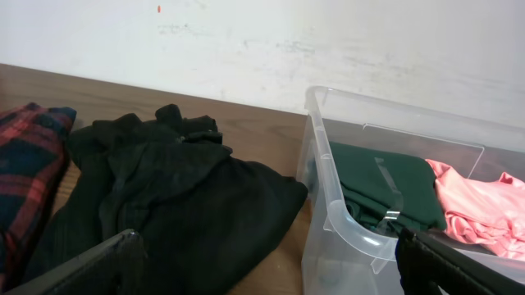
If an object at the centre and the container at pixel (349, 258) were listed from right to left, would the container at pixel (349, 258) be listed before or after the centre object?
before
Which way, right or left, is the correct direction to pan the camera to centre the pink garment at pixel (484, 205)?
right
